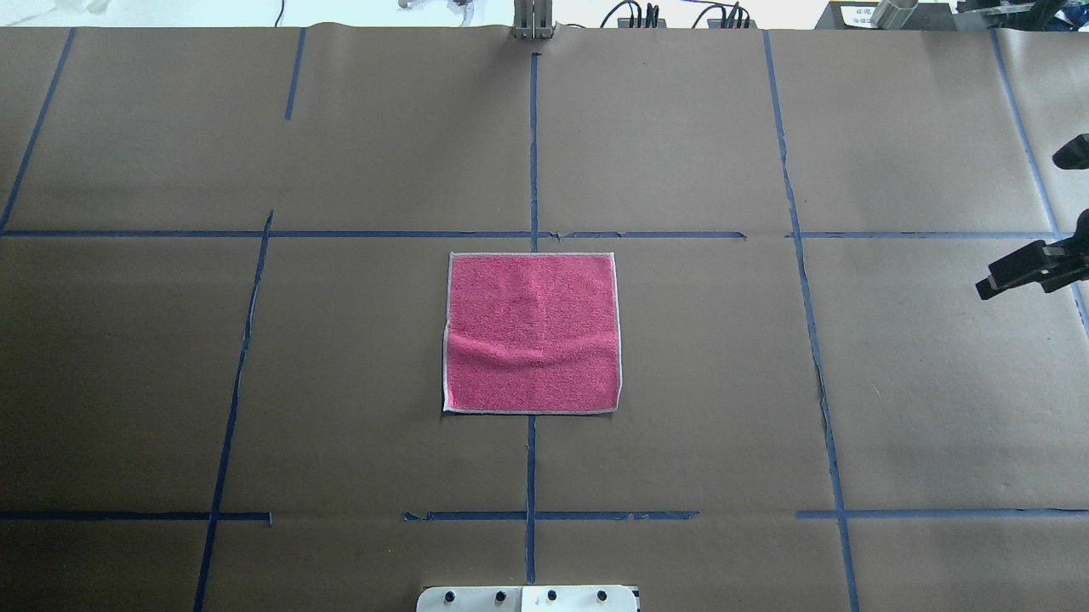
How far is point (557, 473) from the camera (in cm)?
77.2
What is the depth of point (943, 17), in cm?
110.7
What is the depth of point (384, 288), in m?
0.864
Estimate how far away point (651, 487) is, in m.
0.769
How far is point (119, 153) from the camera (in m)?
0.938
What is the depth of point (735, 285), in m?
0.869
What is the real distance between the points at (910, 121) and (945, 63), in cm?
15.0
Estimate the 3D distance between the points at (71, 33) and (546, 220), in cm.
89.5
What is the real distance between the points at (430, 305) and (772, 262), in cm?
50.9
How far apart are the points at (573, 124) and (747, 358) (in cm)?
46.1
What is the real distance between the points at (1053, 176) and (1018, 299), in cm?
24.0
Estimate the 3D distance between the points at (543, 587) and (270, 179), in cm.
71.7
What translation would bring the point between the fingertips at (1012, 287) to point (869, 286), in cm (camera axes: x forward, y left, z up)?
17.7, 7.0, 0.8
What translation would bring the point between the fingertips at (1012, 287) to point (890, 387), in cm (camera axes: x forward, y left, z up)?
12.9, 6.7, -13.3
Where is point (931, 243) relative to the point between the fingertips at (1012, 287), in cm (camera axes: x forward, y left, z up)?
20.7, -4.0, 7.3
